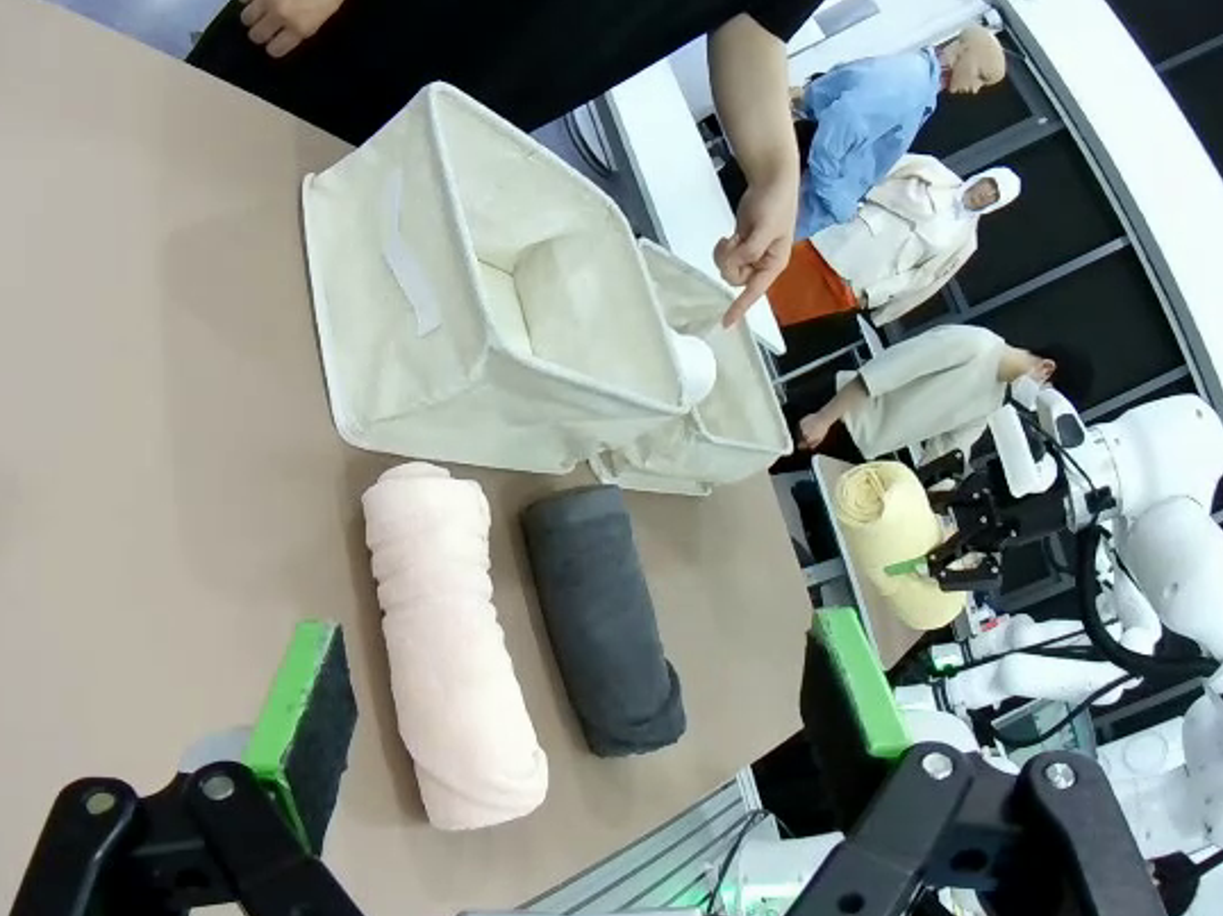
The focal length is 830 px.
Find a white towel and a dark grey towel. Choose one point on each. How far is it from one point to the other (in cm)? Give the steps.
White towel: pixel (464, 723), depth ≈ 41.8 cm
Dark grey towel: pixel (621, 680), depth ≈ 56.6 cm
Gap in the image plane ≈ 9.7 cm
Depth gap = 56.6 − 41.8 = 14.8 cm
Total distance = √(gap in the image plane² + depth gap²) = √(9.7² + 14.8²) = 17.7 cm
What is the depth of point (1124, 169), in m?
3.329
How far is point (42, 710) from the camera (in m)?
0.285
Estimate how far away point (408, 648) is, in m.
0.442
